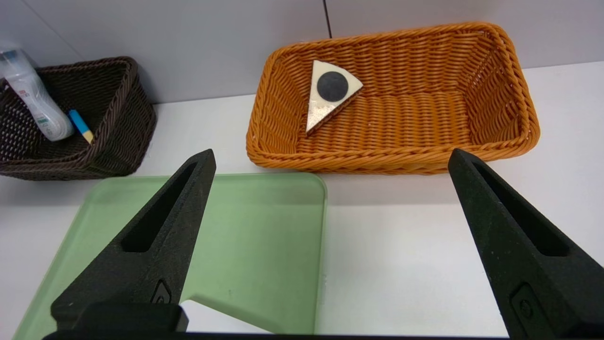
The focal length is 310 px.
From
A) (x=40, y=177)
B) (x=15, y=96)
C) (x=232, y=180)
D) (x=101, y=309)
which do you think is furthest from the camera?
(x=15, y=96)

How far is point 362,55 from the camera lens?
412mm

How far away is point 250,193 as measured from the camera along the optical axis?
1.377ft

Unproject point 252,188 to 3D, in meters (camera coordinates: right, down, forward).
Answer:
(-0.071, 0.023, 0.424)

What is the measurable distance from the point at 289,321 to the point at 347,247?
102 mm

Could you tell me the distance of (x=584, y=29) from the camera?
0.375 meters

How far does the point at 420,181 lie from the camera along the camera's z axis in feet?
1.237

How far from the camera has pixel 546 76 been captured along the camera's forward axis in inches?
16.46

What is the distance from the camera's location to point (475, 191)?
0.095 m

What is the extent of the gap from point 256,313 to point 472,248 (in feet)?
0.797

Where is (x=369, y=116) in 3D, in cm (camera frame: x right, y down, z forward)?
(9.1, -7.8, 42.9)

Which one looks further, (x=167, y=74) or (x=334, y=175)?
(x=167, y=74)

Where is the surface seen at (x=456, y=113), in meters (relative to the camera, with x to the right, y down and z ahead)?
(0.199, -0.077, 0.399)

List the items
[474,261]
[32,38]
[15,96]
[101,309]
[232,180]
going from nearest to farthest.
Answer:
1. [101,309]
2. [474,261]
3. [232,180]
4. [32,38]
5. [15,96]

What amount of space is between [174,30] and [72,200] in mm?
320

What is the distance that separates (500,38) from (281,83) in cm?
27.1

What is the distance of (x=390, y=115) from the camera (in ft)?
1.388

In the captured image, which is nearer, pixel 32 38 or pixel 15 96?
pixel 32 38

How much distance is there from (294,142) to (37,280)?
0.413 m

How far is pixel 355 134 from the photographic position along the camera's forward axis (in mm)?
419

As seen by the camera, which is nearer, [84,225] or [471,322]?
[471,322]

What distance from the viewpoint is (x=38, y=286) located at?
1.391ft
